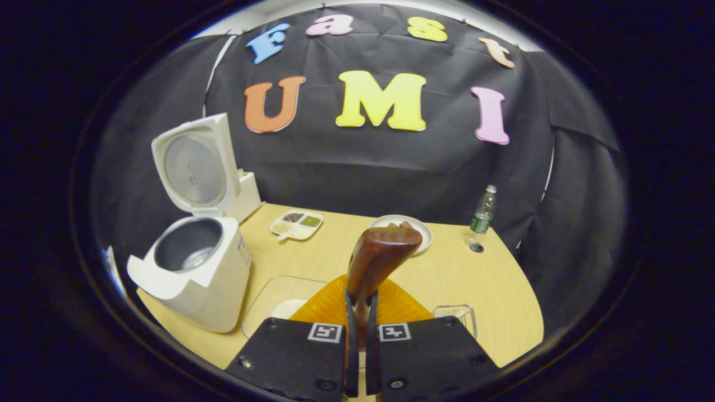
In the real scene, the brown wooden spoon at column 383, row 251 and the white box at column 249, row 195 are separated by 0.694 metres, point to point.
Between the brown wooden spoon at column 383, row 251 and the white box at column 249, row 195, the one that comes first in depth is the brown wooden spoon.
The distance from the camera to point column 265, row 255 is 0.438 metres.
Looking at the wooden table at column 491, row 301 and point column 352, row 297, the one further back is the wooden table at column 491, row 301.
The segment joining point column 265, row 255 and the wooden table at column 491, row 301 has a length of 0.608 metres.
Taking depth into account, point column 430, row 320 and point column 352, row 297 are 0.056 metres apart.
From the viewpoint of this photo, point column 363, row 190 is 0.731 metres away.
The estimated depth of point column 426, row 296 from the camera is 0.331 metres.
